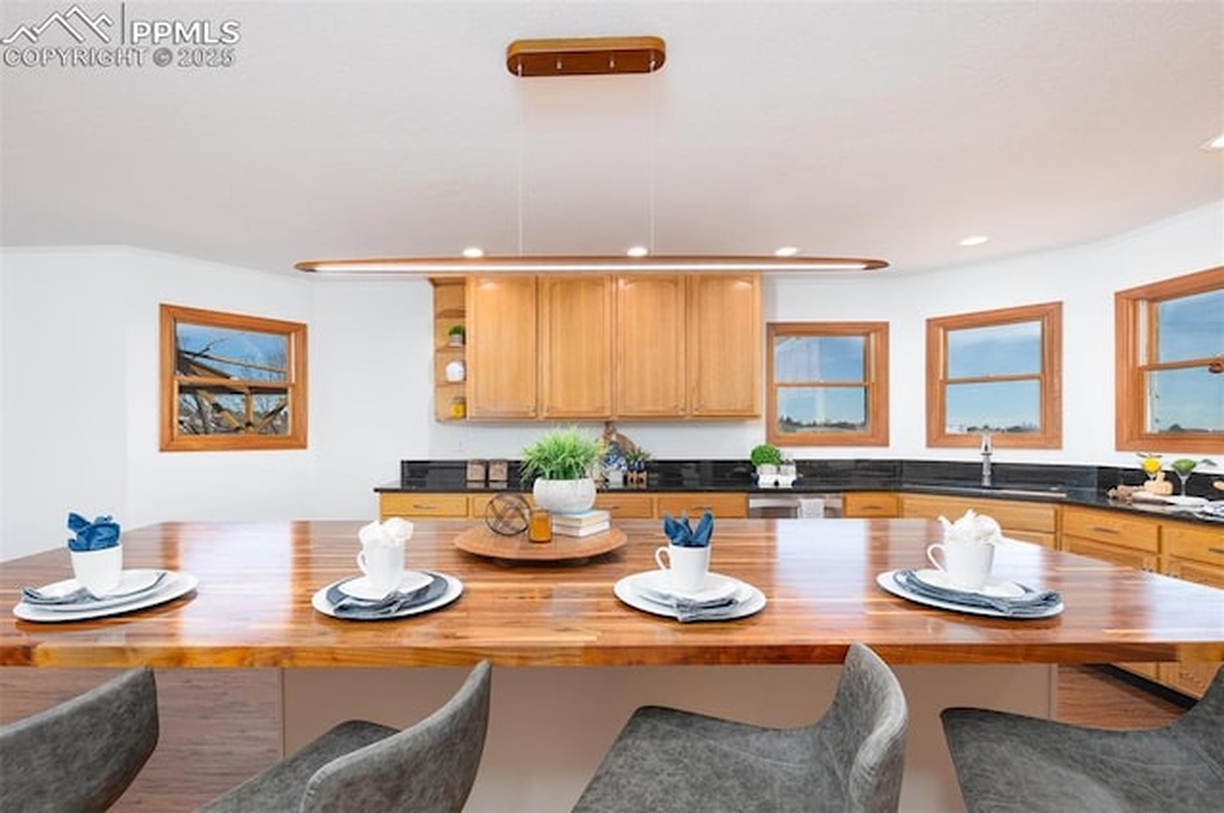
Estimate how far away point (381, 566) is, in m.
1.227
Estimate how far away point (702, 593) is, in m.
1.267
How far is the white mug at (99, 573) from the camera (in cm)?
120.1
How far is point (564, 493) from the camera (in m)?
1.761
